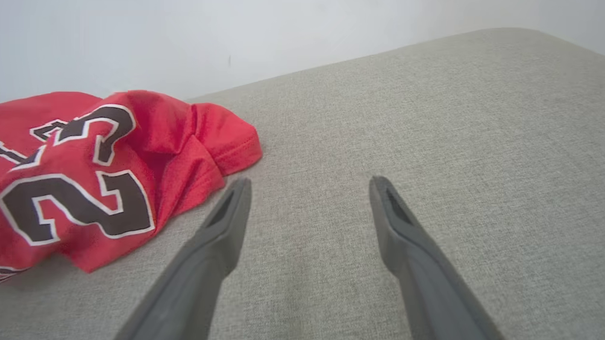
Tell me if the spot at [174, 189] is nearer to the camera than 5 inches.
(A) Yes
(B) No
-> B
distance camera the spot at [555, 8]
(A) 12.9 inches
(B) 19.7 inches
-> B
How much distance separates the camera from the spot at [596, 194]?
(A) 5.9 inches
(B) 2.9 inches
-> A
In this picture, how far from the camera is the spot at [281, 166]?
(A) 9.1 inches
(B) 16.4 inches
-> A
